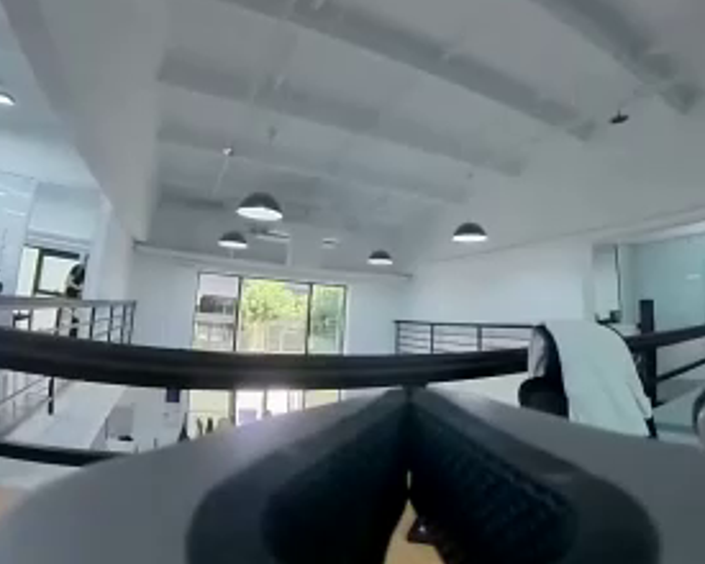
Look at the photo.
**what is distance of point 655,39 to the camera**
2.46 meters

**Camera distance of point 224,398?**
6.79 meters

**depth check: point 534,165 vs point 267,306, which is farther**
point 267,306

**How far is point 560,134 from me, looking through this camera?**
4.61 meters

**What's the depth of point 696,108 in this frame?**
3.14 meters

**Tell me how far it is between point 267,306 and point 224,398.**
2.06 meters

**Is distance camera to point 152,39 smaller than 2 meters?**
nope

